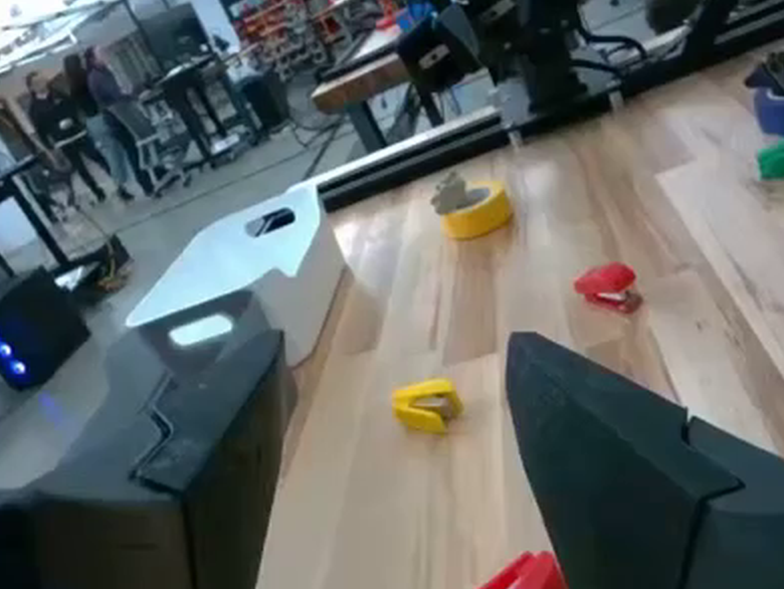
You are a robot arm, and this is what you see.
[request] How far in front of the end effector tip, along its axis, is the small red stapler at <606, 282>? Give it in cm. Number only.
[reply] 27.5
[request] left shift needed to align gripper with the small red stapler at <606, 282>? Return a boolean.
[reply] false
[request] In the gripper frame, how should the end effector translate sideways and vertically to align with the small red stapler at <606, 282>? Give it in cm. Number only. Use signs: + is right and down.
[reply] [14.7, 9.4]
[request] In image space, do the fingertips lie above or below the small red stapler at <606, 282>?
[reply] below
